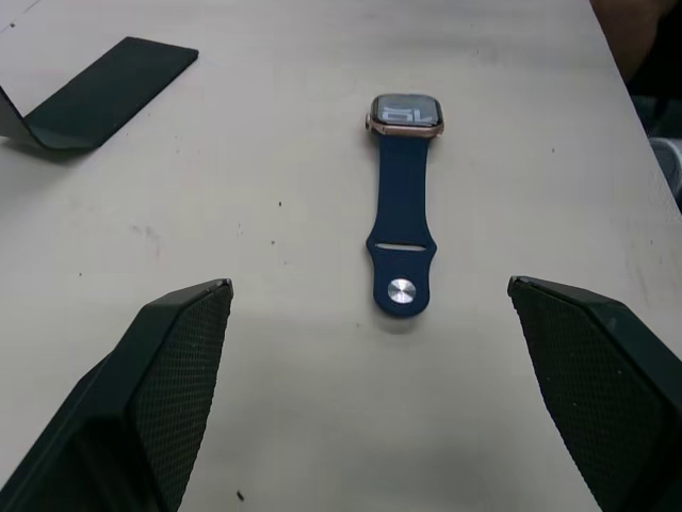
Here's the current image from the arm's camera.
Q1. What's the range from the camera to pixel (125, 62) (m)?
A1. 0.264 meters.

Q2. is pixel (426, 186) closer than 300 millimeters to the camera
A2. Yep.

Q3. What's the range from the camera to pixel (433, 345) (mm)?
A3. 149 millimeters.

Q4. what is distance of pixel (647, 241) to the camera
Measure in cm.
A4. 18.1 centimeters.

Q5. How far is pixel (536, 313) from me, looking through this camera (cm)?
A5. 9.1 centimeters.

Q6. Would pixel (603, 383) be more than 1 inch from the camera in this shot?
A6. Yep.

